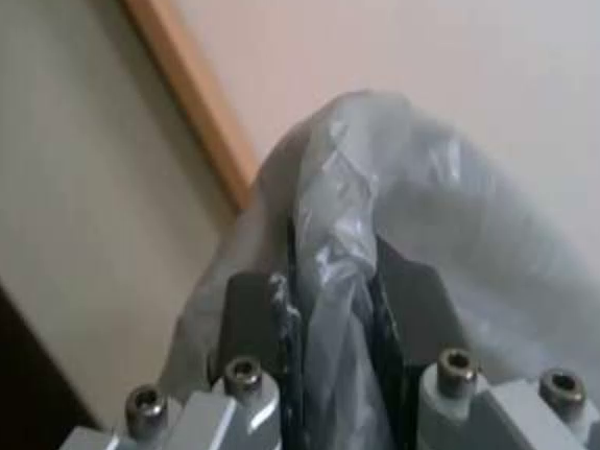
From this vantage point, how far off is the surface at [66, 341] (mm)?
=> approx. 344 mm
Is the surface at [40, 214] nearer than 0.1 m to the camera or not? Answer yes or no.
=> no
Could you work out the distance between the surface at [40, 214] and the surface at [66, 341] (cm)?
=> approx. 6.9 cm
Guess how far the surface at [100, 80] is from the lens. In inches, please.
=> approx. 12.3 in
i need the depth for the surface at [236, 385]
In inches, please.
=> approx. 3.8 in
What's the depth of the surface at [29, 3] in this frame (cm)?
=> approx. 29.8 cm
